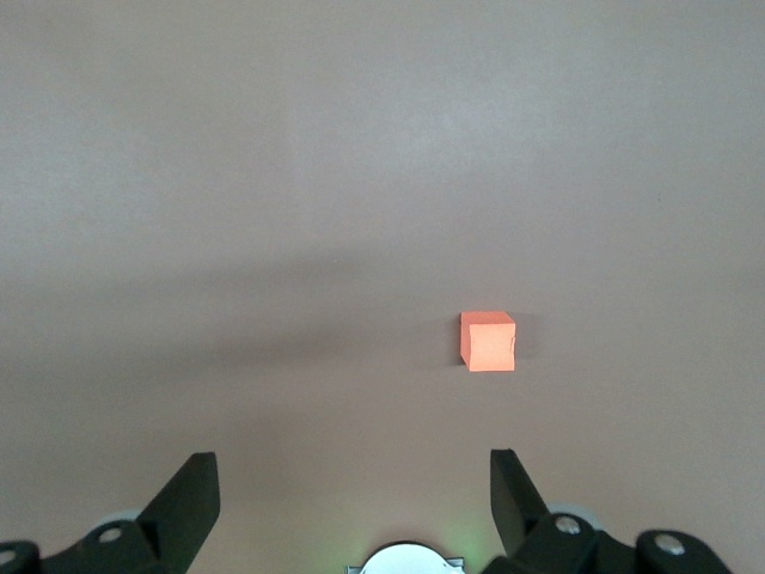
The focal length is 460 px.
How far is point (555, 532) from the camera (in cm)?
10.1
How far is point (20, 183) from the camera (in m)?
0.59
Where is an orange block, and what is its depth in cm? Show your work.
Position in the image: (487, 337)
Endpoints: (488, 311), (488, 370)
Span in the image = 370 - 311 = 59 px
Actual span ≈ 8.1 cm
Depth = focal length * actual span / span in the image = 460 * 8.1 / 59 = 63.2 cm
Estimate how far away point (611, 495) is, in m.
0.70
